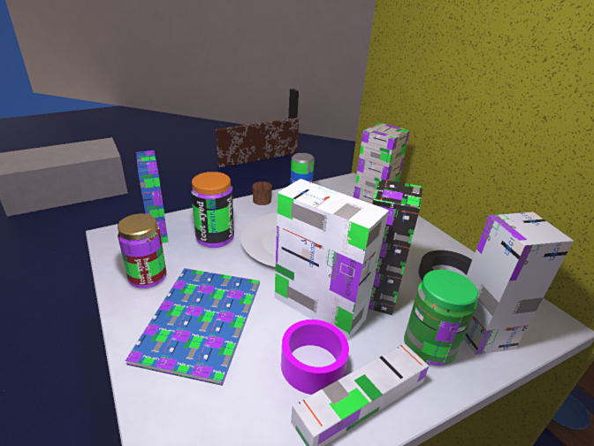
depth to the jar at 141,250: 654 millimetres.
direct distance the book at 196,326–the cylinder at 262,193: 423 millimetres.
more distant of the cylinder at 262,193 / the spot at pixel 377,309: The cylinder at 262,193.
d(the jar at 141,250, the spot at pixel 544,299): 728 millimetres.
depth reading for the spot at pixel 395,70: 938 millimetres.
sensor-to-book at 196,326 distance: 623 millimetres.
